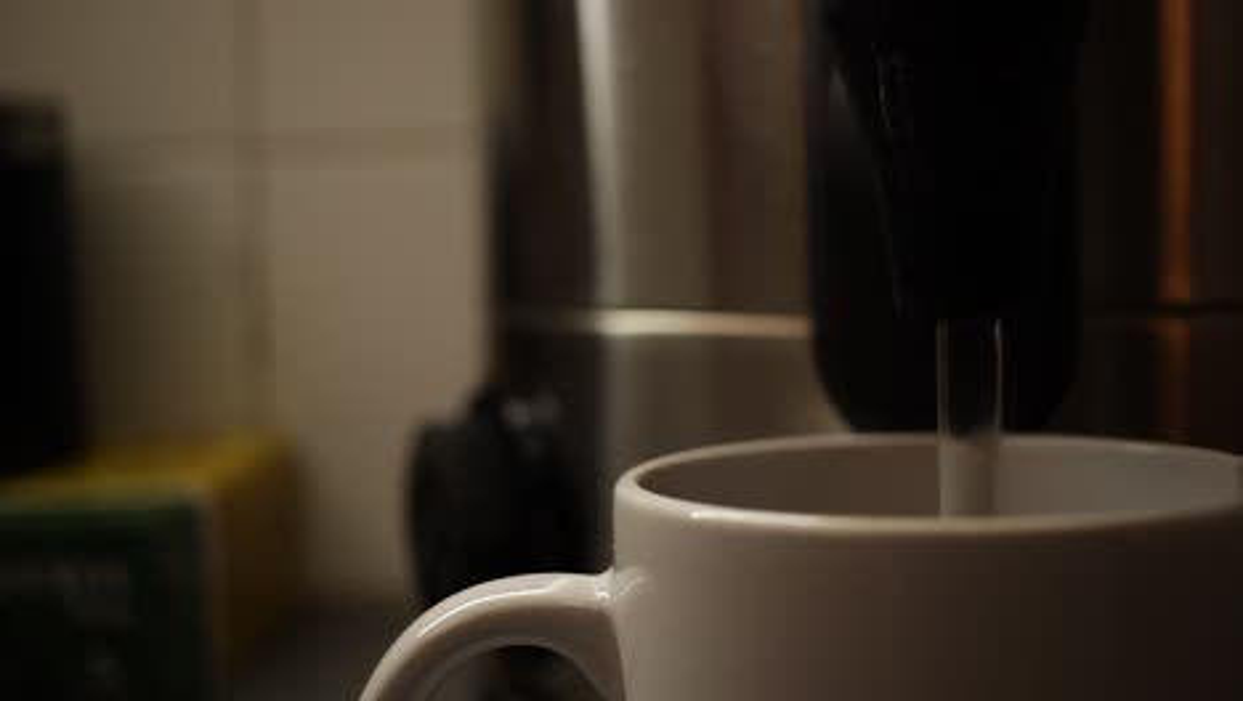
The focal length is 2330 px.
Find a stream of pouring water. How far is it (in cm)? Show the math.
Location: (968, 412)
Opposite edges: (965, 513), (970, 319)
Size in the image = sqrt((970 - 965)**2 + (513 - 319)**2) = 194 px
Real size ~ 2.3 cm
Distance from the camera = focal length * real size / size in the image = 2330 * 2.3 / 194 = 27.6 cm
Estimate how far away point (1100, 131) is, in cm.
30.3
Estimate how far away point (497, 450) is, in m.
0.368
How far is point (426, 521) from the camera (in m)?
0.370
